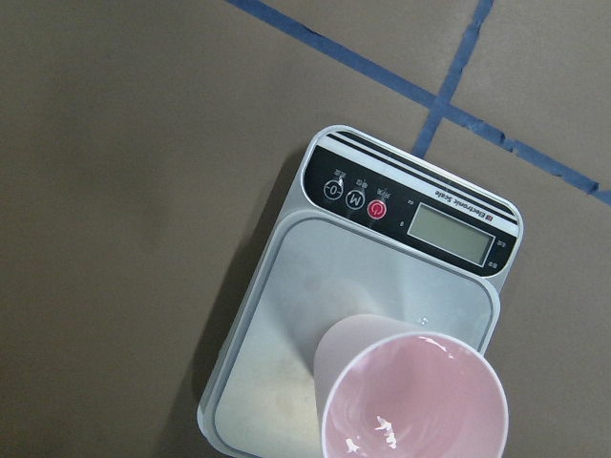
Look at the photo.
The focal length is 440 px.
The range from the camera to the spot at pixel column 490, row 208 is 28.0 centimeters.
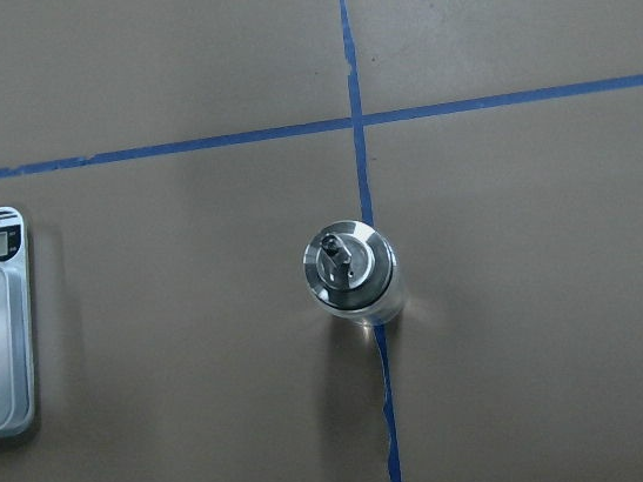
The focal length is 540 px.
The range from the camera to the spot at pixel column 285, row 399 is 46.9 centimeters.
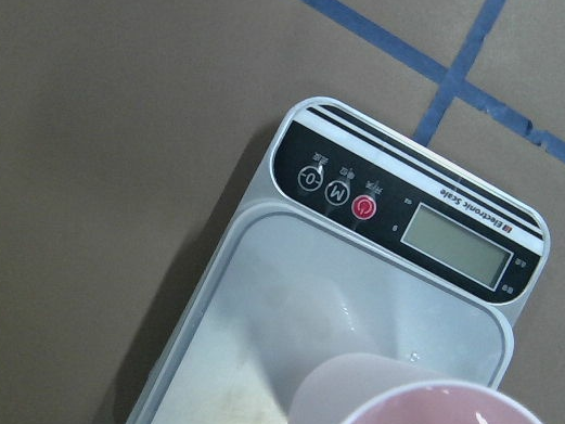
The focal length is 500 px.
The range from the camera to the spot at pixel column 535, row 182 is 27.8 centimeters.
